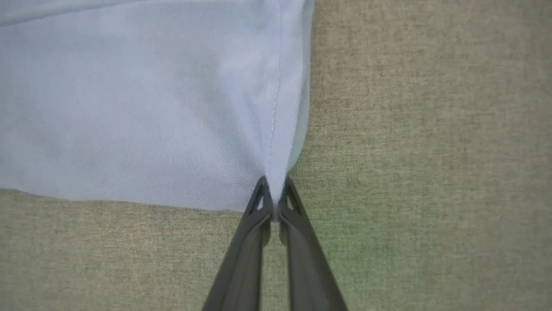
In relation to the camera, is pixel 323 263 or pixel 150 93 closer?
pixel 323 263

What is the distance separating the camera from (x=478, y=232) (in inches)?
4.04

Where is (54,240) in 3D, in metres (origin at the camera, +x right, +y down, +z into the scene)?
(-0.128, 0.050, 0.117)

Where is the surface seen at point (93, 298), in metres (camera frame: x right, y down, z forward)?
(-0.107, 0.085, 0.120)

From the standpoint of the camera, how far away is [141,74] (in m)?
0.105

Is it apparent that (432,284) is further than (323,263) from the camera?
Yes

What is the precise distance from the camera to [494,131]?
0.102 metres

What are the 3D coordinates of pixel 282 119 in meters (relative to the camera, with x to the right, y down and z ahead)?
(0.004, -0.016, 0.097)

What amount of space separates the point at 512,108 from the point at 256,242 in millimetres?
141

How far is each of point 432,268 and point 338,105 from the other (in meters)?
0.095

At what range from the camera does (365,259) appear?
0.106 metres

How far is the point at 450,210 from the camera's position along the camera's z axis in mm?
103

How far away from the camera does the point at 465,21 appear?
10.5 cm

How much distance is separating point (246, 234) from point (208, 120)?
0.060 meters

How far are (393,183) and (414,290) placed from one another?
5.7 cm

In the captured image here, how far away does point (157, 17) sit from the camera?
0.104 m

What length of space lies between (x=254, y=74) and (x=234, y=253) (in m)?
0.077

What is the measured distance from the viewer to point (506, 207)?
102mm

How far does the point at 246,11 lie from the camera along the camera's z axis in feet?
0.334

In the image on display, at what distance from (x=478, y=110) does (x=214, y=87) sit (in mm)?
132

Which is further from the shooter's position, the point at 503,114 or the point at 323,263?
the point at 503,114
